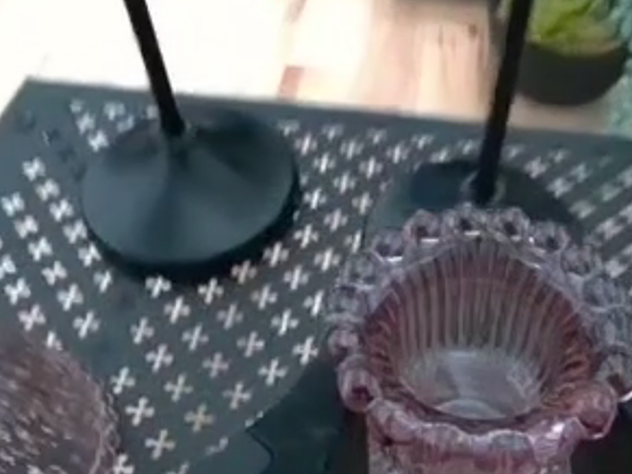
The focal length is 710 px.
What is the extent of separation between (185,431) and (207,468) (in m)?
0.124

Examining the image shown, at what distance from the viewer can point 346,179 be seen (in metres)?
0.241

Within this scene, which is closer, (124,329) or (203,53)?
(124,329)

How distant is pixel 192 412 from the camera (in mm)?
191

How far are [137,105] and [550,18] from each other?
0.254m

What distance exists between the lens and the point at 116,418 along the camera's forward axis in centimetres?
19.0

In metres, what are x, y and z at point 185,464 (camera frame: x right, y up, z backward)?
(-0.032, -0.058, -0.182)

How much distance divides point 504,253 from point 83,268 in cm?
16.2

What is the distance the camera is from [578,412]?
7.9cm

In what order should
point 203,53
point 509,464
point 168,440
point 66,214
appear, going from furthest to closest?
point 203,53 → point 66,214 → point 168,440 → point 509,464

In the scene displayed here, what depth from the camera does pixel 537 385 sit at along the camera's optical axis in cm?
9.3

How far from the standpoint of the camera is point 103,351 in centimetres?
20.5

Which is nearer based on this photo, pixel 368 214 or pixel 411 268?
pixel 411 268

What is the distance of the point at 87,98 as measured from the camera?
0.273 metres

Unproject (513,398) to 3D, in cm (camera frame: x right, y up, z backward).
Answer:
(2.7, -2.2, -9.4)

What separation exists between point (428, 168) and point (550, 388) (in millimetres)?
141

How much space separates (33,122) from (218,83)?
0.767ft

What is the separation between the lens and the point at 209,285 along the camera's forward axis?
21.7 centimetres

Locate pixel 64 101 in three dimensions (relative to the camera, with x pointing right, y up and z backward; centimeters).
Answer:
(-9.1, 5.0, -27.3)

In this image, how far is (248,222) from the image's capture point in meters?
0.217

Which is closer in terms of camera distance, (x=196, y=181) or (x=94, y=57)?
(x=196, y=181)

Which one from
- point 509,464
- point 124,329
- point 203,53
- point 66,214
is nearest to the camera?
point 509,464

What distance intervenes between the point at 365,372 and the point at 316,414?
0.034 feet
